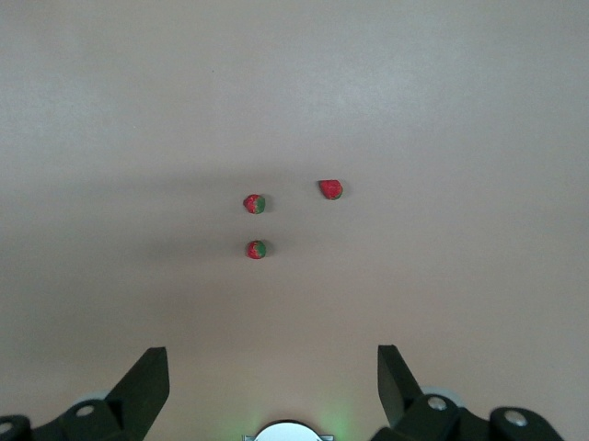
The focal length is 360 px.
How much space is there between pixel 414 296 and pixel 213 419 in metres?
0.483

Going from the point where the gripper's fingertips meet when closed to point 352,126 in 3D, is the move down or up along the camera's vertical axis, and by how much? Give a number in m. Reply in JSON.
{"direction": "up", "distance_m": 0.213}

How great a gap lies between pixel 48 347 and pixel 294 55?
718 mm

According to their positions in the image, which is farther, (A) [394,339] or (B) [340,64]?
(A) [394,339]

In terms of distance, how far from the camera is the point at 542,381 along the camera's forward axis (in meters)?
0.684

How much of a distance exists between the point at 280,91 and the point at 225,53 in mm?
101

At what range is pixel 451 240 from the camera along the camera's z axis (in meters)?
0.614

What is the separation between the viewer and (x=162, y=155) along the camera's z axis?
1.932ft

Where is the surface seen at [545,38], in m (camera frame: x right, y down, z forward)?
(0.373, -0.276, 0.530)

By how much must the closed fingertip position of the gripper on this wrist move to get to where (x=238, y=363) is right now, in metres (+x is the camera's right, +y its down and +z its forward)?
(-0.102, 0.216, 0.528)

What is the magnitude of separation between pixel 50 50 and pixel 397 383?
683mm

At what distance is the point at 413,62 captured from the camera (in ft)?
1.774

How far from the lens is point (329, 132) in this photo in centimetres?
57.2

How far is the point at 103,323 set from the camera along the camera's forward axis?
67.7 centimetres

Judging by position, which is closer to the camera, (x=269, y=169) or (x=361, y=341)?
(x=269, y=169)

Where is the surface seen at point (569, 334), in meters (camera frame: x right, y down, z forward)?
(0.505, 0.210, 0.654)

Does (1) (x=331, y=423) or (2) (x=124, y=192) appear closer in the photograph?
(2) (x=124, y=192)

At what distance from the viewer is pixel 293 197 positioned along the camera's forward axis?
602 millimetres

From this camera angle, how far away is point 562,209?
59.3cm

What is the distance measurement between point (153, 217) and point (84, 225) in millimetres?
128

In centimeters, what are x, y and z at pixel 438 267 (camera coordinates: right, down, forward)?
(25.1, 8.1, 62.8)

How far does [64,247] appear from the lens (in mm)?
638

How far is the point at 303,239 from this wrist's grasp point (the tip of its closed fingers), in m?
0.459

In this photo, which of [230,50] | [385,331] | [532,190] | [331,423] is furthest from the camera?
[331,423]

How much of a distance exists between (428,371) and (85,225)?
27.29 inches

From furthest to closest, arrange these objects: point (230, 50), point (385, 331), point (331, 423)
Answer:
point (331, 423)
point (385, 331)
point (230, 50)

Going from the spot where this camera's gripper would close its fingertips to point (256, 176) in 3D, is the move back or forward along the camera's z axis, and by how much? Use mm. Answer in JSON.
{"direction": "forward", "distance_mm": 430}
